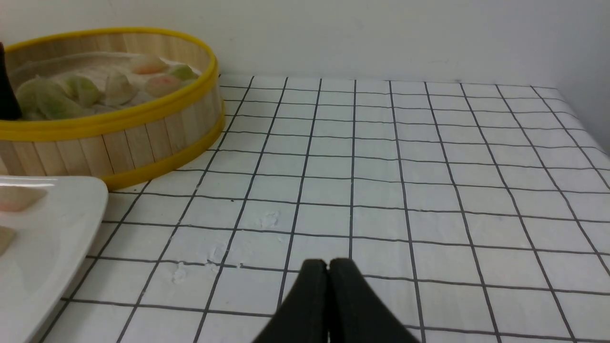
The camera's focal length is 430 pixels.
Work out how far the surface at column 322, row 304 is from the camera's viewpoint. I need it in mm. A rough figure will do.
90 mm
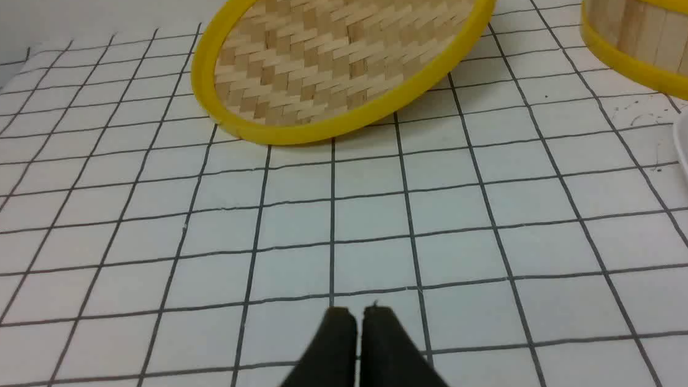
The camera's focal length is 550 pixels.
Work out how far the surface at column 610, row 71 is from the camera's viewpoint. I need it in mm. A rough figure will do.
419 mm
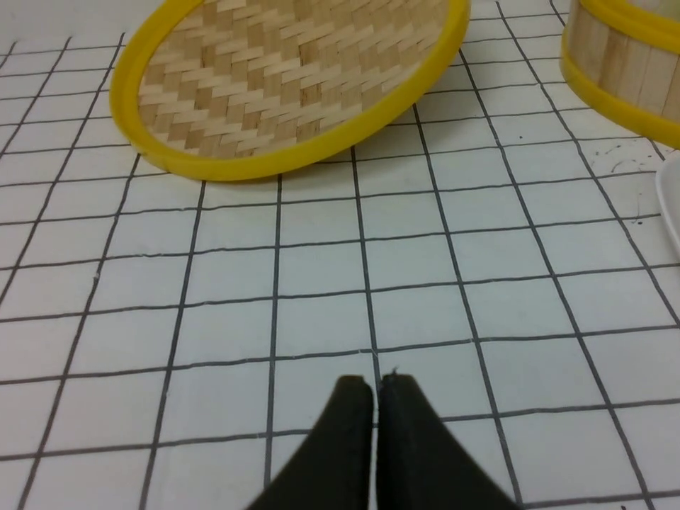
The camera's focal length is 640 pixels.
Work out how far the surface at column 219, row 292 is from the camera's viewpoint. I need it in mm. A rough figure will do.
322 mm
